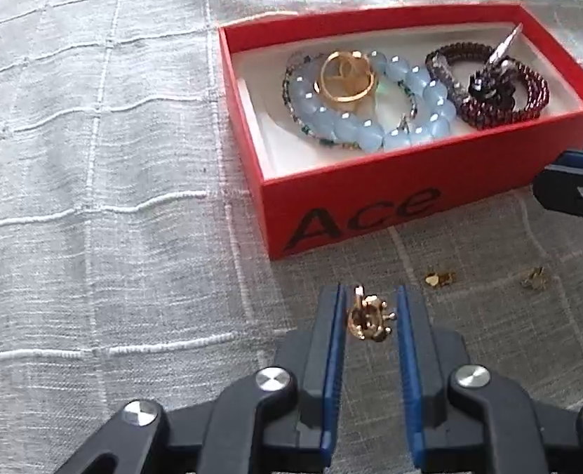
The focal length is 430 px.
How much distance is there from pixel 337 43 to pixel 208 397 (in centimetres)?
16.9

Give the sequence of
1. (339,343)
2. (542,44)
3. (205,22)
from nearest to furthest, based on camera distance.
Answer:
(339,343)
(542,44)
(205,22)

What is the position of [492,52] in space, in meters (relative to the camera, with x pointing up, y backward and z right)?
(0.099, -0.199, 0.106)

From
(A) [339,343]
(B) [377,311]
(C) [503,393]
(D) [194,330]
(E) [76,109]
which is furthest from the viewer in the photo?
(E) [76,109]

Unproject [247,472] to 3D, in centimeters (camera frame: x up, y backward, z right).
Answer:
(-3.6, -6.0, -0.8)

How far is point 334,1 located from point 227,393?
27.7 centimetres

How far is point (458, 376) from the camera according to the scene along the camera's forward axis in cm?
7.6

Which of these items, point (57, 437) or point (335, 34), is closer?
point (57, 437)

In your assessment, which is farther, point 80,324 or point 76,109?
point 76,109

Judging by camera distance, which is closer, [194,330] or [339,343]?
[339,343]

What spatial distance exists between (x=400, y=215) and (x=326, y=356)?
0.11 meters

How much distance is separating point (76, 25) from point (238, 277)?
24.1 cm

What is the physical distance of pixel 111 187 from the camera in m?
0.21

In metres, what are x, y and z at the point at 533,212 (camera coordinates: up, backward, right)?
(0.011, -0.196, 0.123)

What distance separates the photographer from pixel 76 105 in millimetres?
229

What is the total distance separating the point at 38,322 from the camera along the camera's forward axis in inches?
6.77

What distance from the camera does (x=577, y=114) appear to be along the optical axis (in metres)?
0.16

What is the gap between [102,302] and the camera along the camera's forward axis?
17.7 centimetres

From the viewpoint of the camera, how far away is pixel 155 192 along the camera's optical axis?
0.20 metres

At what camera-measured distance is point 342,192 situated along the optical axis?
0.16m

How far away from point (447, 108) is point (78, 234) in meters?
0.18

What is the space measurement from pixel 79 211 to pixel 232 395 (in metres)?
0.16

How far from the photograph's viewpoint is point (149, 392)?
0.16 metres
